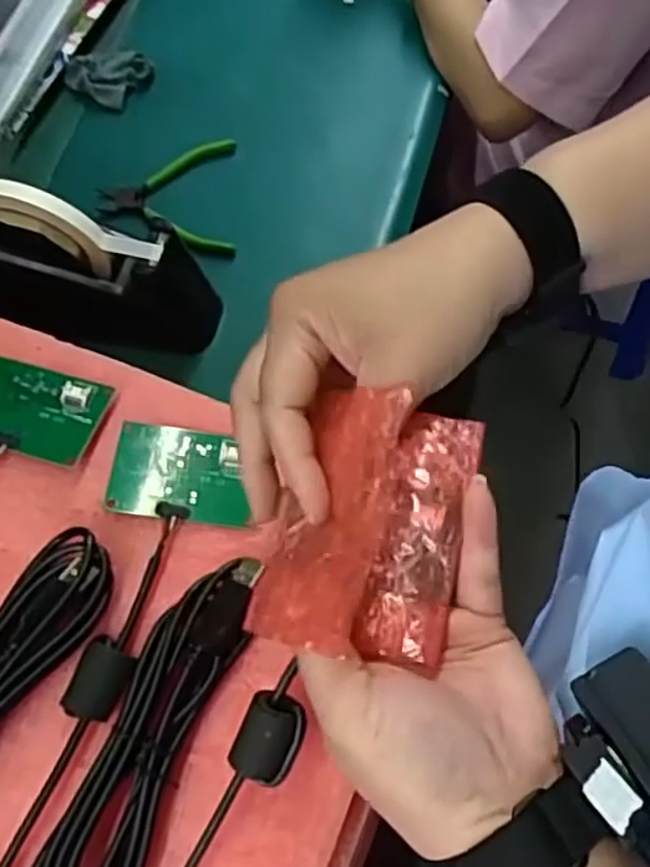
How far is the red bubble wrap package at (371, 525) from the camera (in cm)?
29.4
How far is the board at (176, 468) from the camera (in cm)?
38.0
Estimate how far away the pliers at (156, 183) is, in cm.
66.8
